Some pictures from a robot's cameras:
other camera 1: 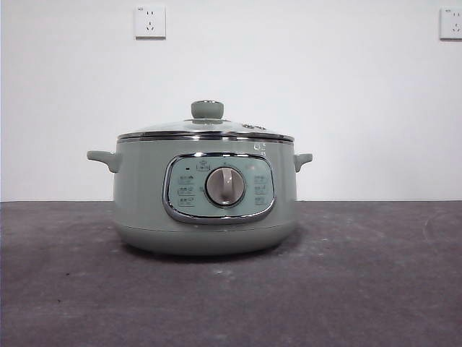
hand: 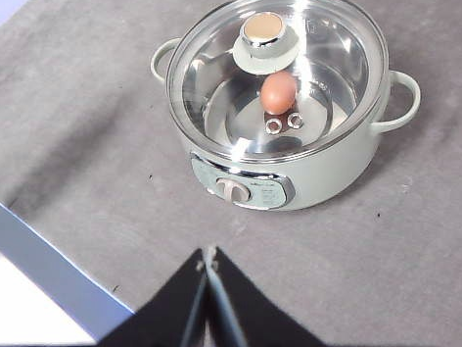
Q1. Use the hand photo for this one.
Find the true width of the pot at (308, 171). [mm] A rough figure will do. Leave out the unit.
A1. 245

